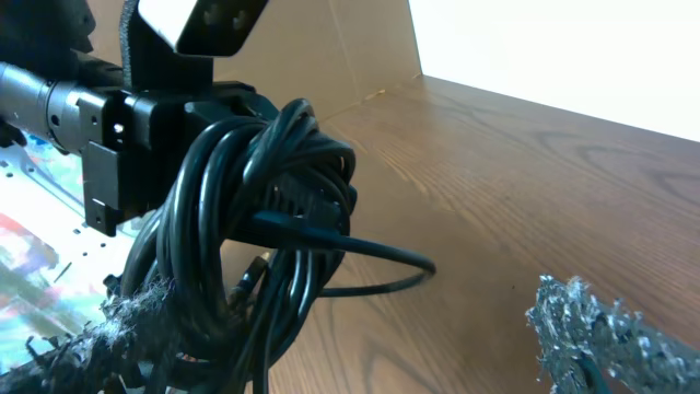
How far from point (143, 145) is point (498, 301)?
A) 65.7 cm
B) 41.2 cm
B
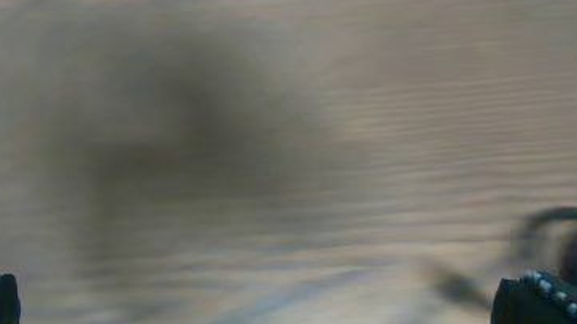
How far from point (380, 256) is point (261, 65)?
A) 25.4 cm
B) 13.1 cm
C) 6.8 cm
B
